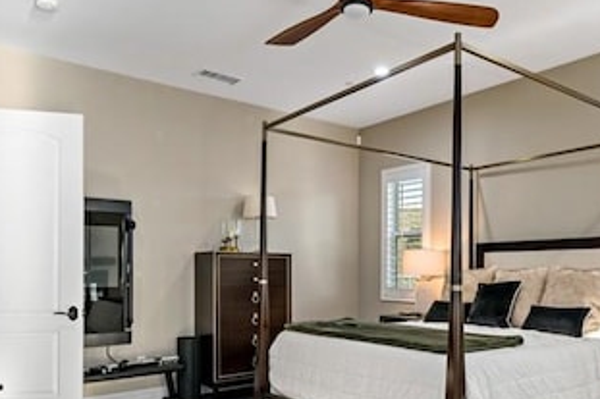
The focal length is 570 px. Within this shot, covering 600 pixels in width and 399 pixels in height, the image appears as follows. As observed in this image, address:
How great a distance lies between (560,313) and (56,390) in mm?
3950

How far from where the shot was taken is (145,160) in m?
5.93

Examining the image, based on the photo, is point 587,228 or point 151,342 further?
point 151,342

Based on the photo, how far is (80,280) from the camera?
16.2 ft

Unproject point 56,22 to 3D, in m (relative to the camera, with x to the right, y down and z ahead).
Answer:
(-1.71, -1.26, 4.77)

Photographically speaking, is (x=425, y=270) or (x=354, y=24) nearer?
(x=354, y=24)

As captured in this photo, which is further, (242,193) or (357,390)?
(242,193)

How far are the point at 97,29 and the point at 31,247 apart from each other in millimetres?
1760

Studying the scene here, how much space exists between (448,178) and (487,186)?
571mm

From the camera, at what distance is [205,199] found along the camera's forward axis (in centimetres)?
621

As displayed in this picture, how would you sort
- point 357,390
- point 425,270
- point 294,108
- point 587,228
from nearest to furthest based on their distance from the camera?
point 357,390, point 587,228, point 425,270, point 294,108

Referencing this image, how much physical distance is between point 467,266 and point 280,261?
76.8 inches

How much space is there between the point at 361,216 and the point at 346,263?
0.62 m

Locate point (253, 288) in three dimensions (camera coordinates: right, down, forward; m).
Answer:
(-0.43, 0.92, 5.87)

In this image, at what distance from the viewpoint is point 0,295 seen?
4.82m

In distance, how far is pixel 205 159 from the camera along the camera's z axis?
625 centimetres

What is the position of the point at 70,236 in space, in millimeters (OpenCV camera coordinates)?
(-1788, 329, 5001)

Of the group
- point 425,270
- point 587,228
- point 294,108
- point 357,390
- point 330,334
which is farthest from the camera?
point 294,108

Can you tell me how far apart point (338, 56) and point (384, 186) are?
2246 mm

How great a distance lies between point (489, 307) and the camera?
4394 millimetres

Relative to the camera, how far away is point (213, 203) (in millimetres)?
6251

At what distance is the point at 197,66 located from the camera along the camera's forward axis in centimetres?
551

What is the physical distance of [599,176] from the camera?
14.7 ft
